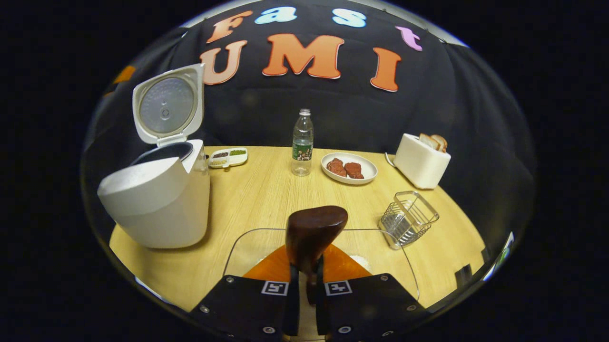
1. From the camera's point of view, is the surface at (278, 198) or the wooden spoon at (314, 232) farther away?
the surface at (278, 198)
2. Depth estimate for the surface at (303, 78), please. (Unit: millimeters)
566 mm
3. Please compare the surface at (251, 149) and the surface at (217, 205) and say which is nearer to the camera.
the surface at (217, 205)
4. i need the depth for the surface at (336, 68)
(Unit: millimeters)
523 mm
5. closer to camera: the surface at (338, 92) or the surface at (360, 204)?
the surface at (360, 204)
